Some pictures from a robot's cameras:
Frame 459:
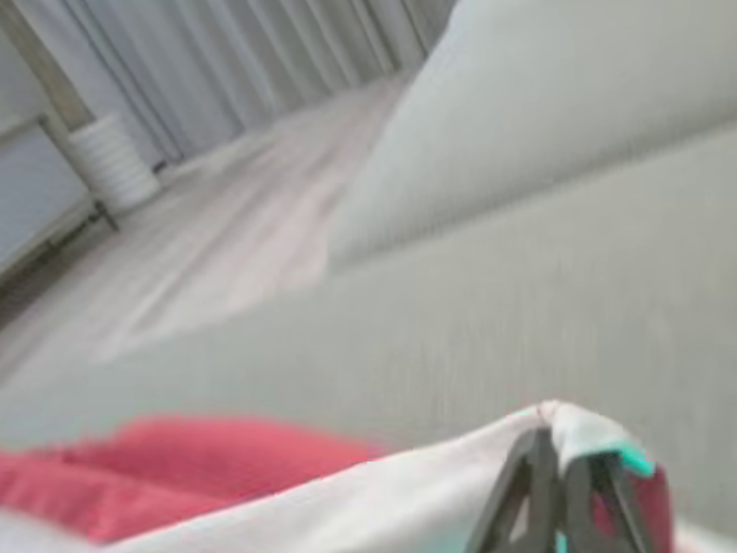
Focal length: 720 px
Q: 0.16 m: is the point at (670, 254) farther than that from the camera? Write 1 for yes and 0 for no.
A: 1
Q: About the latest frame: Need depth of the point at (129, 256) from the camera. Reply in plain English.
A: I'd estimate 2.80 m.
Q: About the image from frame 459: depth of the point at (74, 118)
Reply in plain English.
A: Maybe 3.58 m.
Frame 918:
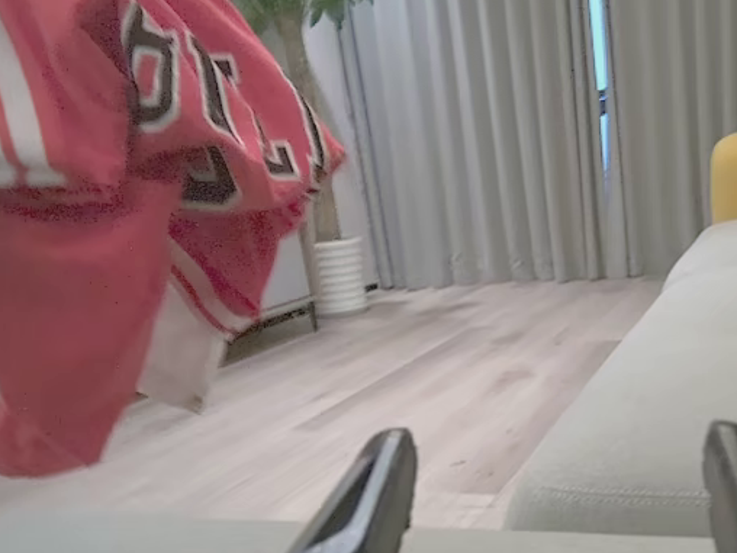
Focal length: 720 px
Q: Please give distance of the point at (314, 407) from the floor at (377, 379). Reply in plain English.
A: Straight line: 0.27 m.
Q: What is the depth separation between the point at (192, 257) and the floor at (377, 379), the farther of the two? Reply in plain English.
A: 2.06 m behind.
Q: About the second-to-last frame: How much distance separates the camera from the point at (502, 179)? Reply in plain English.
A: It's 0.59 m away.
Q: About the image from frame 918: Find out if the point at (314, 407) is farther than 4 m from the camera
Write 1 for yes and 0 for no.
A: 0
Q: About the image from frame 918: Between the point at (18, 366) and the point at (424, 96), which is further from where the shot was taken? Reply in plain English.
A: The point at (424, 96) is farther.
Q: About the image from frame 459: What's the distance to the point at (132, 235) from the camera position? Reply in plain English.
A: 3.10 m, roughly.
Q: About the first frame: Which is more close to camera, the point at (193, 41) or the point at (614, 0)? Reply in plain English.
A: The point at (614, 0) is closer to the camera.
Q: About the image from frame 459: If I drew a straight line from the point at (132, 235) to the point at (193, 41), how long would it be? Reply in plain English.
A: The distance is about 1.40 m.
